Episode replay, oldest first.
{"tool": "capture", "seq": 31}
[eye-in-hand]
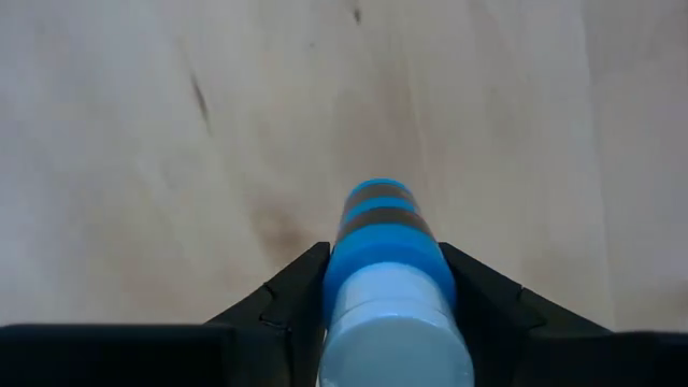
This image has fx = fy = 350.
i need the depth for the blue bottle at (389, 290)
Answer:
7.0 cm
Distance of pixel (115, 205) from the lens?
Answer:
20.0 cm
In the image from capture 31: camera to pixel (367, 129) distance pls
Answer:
17.8 cm
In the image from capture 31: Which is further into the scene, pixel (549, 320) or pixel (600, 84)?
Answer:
pixel (600, 84)
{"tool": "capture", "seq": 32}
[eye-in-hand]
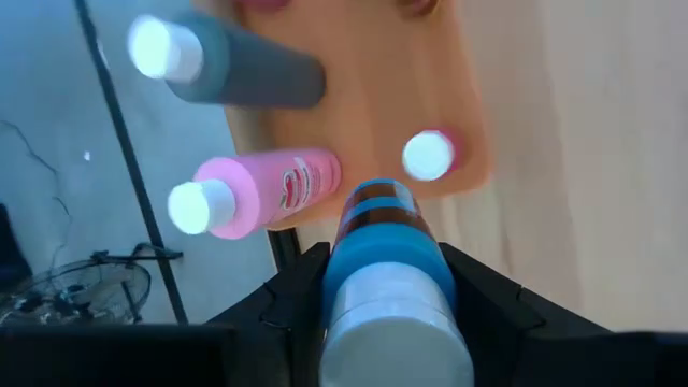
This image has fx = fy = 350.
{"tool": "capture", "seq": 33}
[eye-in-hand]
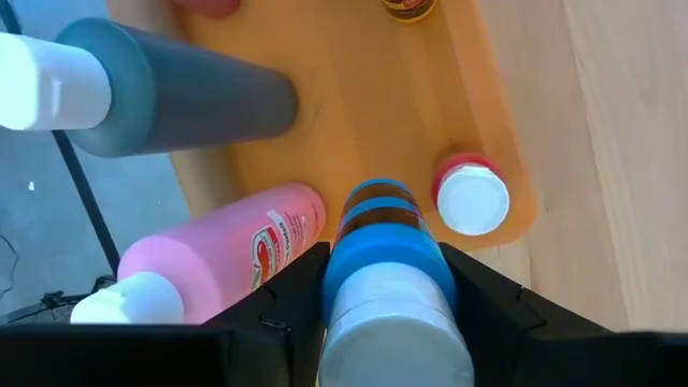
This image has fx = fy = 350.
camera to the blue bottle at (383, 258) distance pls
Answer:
8.1 cm
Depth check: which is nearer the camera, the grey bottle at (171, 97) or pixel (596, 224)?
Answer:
the grey bottle at (171, 97)
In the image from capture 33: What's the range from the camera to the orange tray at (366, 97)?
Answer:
23.5 cm
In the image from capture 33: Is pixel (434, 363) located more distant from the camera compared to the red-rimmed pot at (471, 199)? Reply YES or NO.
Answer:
NO
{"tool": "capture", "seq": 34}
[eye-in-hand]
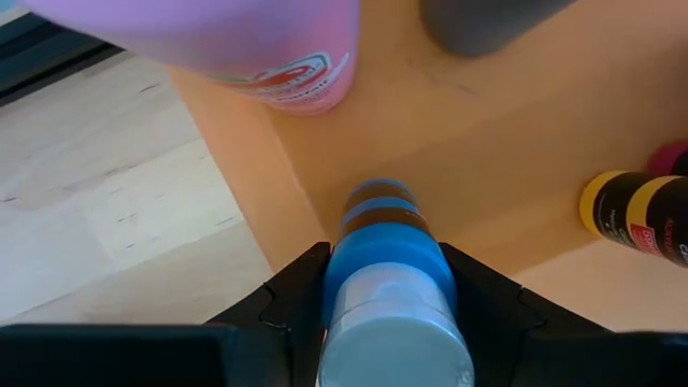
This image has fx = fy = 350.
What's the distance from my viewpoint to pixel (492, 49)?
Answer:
15.7 cm
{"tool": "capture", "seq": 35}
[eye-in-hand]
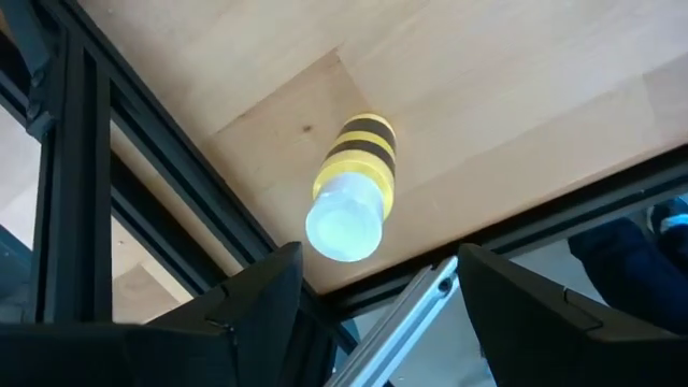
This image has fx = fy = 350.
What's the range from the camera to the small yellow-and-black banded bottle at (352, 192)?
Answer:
12.1 cm
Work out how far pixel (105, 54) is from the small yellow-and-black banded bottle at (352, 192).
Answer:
17.5 cm
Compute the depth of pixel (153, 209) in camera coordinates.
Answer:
23.4 cm
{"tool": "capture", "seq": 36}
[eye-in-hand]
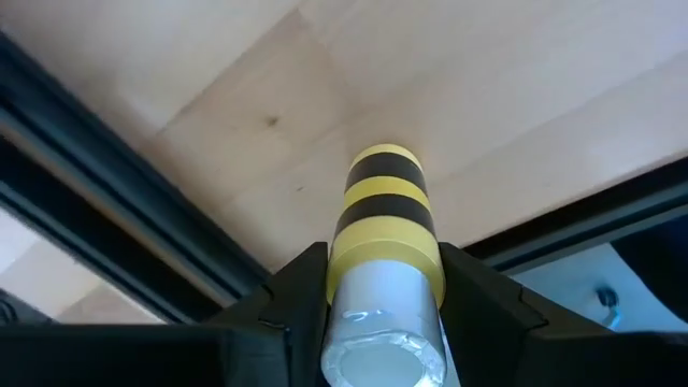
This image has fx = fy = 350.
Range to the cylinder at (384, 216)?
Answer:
9.3 cm
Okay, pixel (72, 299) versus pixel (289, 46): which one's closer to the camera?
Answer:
pixel (289, 46)
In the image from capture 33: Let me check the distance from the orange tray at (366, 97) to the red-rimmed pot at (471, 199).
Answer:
12.6 cm
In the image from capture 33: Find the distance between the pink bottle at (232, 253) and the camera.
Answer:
14.5 cm
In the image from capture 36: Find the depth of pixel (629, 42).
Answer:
12.5 cm
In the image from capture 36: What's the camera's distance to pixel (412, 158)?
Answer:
14.4 cm
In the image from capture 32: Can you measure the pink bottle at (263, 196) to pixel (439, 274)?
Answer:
13.8 cm
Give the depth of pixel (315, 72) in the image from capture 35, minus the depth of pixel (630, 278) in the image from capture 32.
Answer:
-6.6 cm
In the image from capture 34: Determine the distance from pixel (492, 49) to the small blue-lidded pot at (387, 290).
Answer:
13.7 cm
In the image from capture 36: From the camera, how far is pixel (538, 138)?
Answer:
15.0 cm
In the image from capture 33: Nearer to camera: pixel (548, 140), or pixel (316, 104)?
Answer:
pixel (548, 140)
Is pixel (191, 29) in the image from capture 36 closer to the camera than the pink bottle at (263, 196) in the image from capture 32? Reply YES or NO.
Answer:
YES
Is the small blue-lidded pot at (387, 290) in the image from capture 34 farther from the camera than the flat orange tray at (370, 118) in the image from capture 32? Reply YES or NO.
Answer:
NO
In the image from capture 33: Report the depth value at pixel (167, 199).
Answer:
134.0 cm
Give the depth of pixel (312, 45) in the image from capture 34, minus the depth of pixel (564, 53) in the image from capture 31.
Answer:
-9.9 cm
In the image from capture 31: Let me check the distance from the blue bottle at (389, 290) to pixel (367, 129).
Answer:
12.0 cm
